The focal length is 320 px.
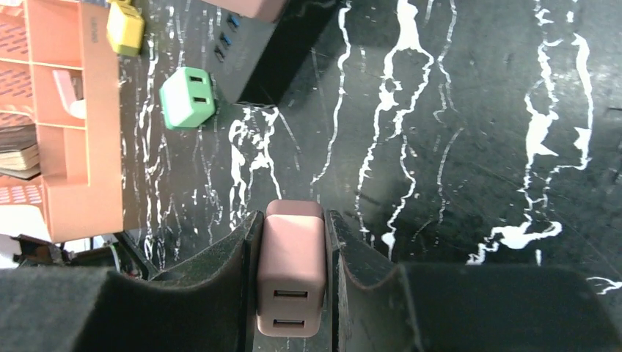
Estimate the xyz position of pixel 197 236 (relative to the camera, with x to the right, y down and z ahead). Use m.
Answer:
(-0.113, 0.057, 0.315)

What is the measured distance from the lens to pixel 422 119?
14.4 centimetres

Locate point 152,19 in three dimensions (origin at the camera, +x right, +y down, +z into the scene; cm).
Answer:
(-17.6, -17.7, 34.8)

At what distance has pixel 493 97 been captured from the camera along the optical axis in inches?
4.82

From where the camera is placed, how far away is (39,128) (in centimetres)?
43.9

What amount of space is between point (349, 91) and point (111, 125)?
42.3cm

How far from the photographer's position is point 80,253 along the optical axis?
18.76 inches

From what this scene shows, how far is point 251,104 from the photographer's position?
0.205m

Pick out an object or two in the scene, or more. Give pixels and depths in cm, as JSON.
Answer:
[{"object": "pink plug", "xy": [291, 279], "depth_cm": 11.4}]

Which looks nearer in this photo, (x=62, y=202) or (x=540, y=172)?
(x=540, y=172)

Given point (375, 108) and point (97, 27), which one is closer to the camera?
point (375, 108)

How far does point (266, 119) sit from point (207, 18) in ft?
0.388

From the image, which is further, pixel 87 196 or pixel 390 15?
pixel 87 196

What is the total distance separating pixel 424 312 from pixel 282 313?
0.305ft

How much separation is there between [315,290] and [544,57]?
0.116 metres

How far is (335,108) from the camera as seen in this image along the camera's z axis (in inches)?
7.01

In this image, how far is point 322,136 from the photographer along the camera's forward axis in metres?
0.187

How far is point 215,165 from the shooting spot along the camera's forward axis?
0.909 feet
